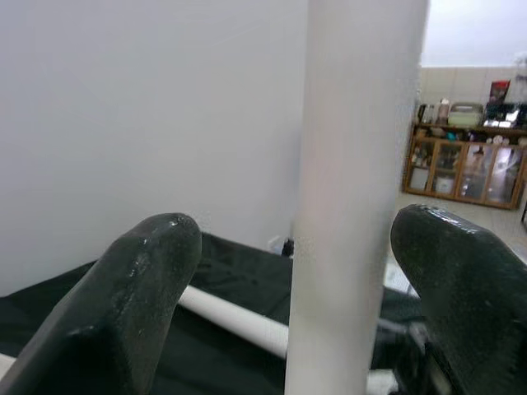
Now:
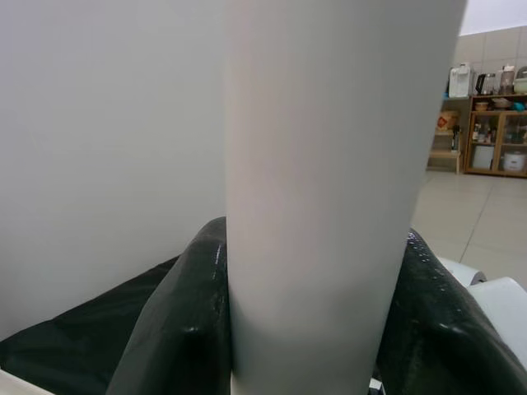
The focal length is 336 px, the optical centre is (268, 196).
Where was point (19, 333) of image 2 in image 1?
out of view
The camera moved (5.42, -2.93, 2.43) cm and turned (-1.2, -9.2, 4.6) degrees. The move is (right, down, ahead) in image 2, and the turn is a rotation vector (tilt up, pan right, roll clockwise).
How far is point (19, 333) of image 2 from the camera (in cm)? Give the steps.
Same point in image 1: out of view, so can't triangulate
Depth by eye ≈ 51.3 cm
